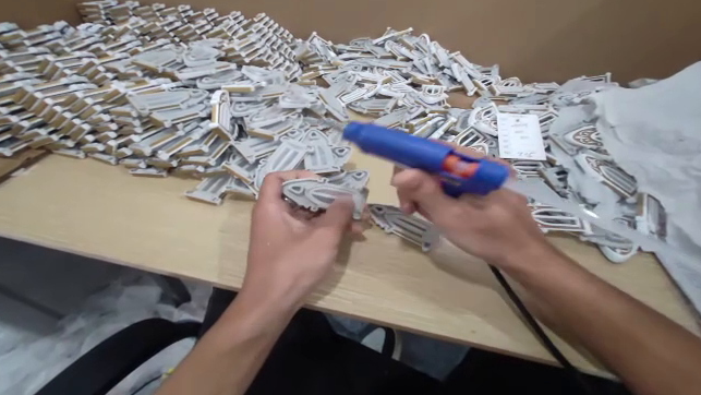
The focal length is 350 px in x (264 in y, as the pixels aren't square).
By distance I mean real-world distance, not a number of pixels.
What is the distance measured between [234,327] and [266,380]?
299 mm

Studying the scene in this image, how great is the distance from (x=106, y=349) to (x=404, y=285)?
0.291m

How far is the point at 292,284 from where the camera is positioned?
246mm

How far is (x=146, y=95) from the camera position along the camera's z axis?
0.332 meters

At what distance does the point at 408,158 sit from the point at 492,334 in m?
0.194

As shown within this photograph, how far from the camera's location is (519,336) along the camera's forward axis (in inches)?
11.42

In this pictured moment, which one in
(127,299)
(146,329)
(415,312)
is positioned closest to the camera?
(415,312)

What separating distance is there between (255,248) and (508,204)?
0.178 metres

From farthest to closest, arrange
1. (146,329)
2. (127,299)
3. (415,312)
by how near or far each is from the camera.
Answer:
1. (127,299)
2. (146,329)
3. (415,312)

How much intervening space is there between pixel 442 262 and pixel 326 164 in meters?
0.162

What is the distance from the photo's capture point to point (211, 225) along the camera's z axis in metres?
0.331

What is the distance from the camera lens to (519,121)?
0.416 metres

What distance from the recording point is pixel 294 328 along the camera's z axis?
0.493 m

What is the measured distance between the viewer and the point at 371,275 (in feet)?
1.027

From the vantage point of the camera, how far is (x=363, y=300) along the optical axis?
29.7 cm

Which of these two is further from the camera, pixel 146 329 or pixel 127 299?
pixel 127 299

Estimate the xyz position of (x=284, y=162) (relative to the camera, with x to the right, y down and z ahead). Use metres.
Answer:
(-0.066, -0.048, 0.347)

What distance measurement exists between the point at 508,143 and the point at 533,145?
2.8 centimetres

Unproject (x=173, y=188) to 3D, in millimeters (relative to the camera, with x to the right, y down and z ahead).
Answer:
(-180, -15, 354)

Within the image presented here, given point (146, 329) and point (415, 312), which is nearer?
point (415, 312)

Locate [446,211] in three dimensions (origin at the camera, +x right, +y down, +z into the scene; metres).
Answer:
(0.060, 0.010, 0.223)

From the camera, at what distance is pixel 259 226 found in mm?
272
